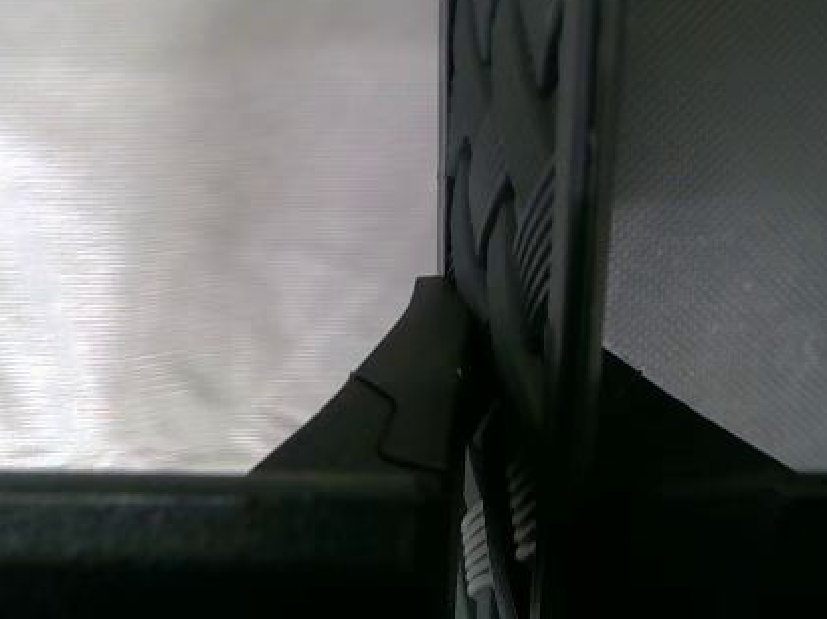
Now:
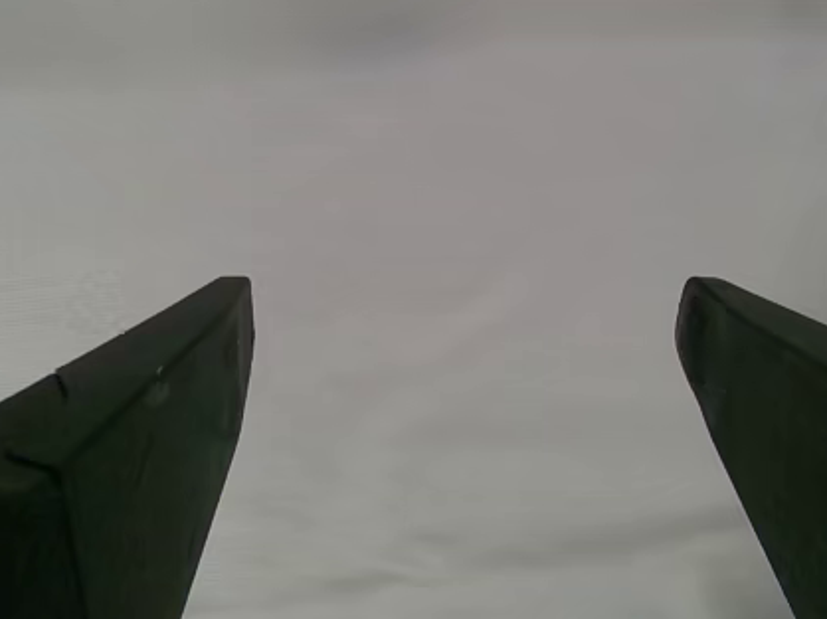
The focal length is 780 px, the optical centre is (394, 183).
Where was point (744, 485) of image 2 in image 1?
on the gripper
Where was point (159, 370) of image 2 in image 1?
on the gripper
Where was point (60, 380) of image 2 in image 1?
on the gripper
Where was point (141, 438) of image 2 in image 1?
on the gripper
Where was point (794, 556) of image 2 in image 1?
on the gripper
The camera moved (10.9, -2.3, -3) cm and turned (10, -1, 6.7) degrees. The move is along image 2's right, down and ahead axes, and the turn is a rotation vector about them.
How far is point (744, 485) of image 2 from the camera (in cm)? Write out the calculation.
In image 1: it moves with the camera, so can't triangulate
Depth by eye ≈ 9.0 cm
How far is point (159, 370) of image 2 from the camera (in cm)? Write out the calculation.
In image 1: it moves with the camera, so can't triangulate
Depth by eye ≈ 7.4 cm
